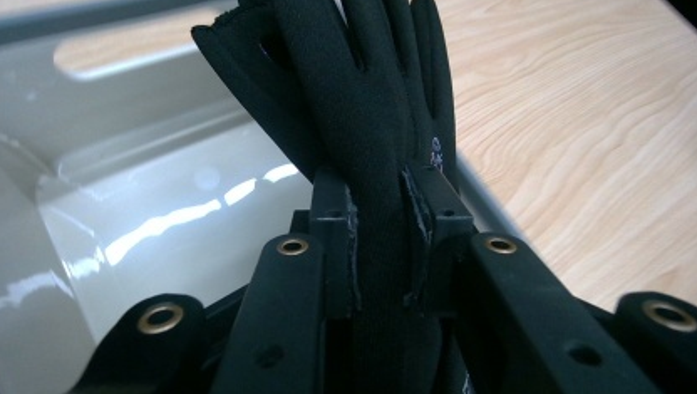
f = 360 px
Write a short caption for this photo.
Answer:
Gripper holding a black glove over a bin
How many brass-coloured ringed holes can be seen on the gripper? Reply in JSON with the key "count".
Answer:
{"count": 4}
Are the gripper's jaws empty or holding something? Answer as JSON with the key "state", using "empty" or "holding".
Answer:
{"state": "holding"}
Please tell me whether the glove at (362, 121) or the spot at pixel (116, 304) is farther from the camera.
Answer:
spot at pixel (116, 304)
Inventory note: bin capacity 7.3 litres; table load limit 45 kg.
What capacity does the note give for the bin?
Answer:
The note gives the bin's capacity as 7.3 litres.
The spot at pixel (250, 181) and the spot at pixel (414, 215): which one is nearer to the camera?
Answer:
spot at pixel (414, 215)
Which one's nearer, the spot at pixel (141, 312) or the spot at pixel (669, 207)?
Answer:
spot at pixel (141, 312)
